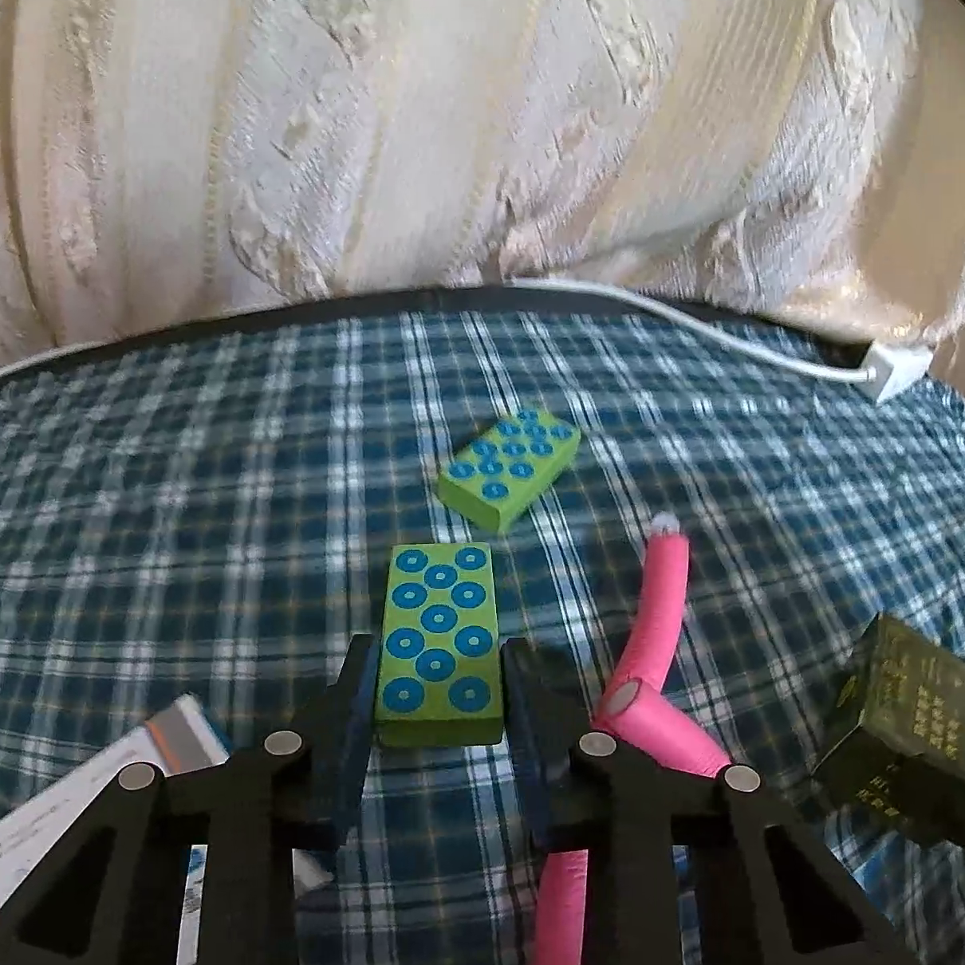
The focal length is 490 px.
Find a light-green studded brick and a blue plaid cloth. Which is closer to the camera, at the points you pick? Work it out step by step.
Light-green studded brick: at (521, 454), depth ≈ 18.9 cm
Blue plaid cloth: at (57, 555), depth ≈ 16.8 cm
Comparison: 16.8 < 18.9
Answer: blue plaid cloth
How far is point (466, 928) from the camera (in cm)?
9.4
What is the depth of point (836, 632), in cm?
15.0
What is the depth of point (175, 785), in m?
0.068
